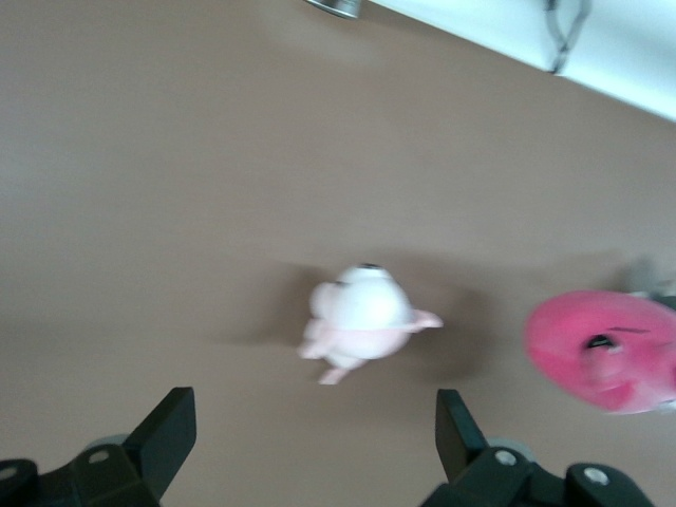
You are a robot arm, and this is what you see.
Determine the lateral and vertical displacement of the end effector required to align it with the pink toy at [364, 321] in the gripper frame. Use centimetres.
3.6 cm right, 3.4 cm down
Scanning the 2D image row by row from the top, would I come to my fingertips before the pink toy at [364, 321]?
No
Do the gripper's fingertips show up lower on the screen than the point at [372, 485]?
No
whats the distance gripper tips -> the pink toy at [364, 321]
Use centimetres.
Approximately 29.5 cm
